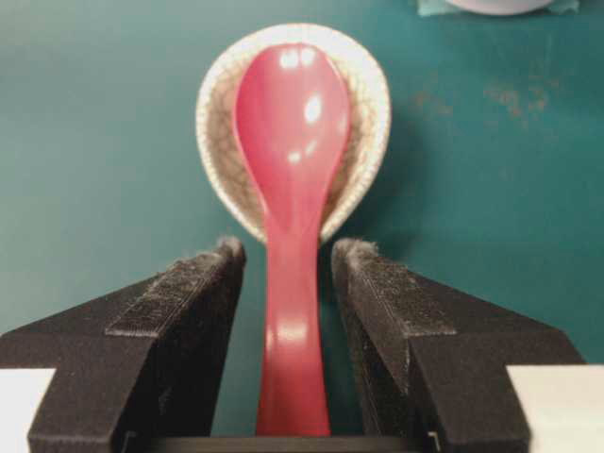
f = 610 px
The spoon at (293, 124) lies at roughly 0.200m from the camera.
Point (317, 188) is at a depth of 0.187m.
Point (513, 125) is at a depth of 0.225m.
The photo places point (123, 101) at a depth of 0.243m.
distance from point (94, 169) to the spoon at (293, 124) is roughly 0.079m
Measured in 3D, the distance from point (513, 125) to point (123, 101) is 0.150m.
